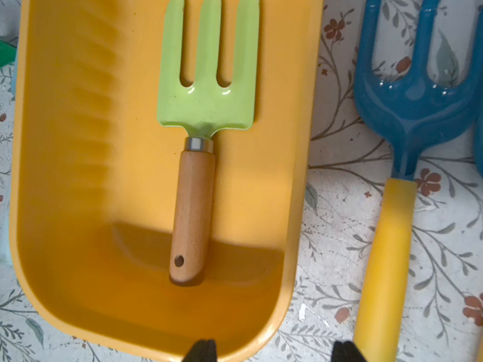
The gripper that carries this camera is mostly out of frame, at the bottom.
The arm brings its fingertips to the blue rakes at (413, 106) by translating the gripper 7.9 centimetres right, 4.7 centimetres up and 11.8 centimetres forward.
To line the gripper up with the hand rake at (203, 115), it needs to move 5.3 centimetres left.
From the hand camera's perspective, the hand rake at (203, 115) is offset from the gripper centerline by 3.4 centimetres up.
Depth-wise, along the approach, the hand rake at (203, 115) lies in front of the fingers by 14.6 centimetres.
